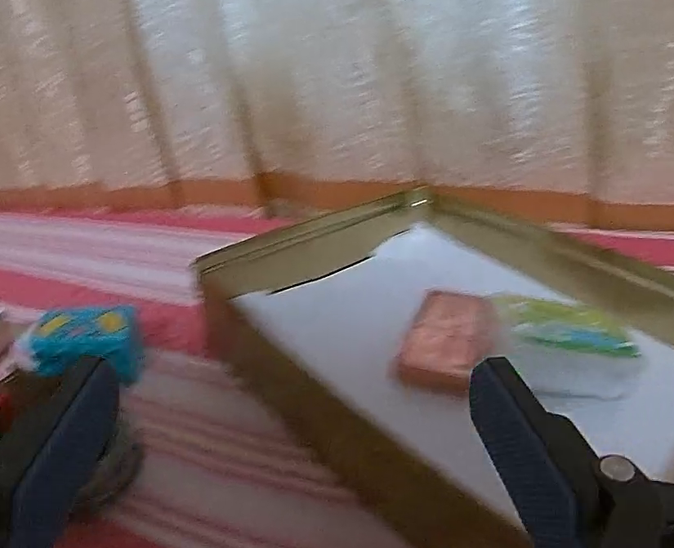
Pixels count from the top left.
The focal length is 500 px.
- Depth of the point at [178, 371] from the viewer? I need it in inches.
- Approximately 11.0 inches.
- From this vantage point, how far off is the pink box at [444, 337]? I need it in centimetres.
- Approximately 26.3 centimetres.
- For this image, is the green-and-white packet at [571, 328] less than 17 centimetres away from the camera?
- No.
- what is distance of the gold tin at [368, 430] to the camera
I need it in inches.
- Approximately 6.8 inches.
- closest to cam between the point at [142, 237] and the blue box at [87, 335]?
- The blue box at [87, 335].
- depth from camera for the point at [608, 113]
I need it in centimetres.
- Approximately 37.9 centimetres.
